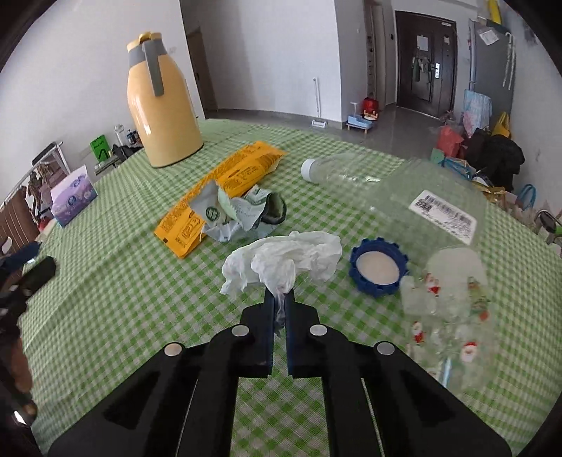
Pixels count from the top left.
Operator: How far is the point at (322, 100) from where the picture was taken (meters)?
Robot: 2.32 metres
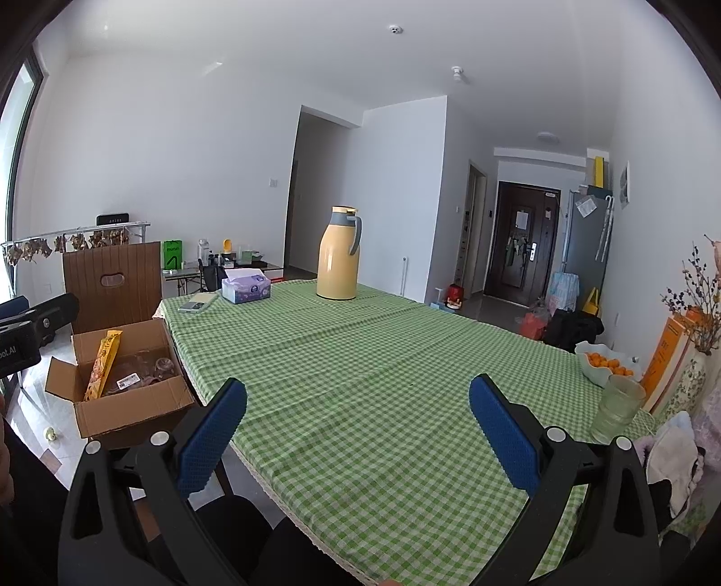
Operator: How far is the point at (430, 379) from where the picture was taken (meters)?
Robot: 0.49 metres
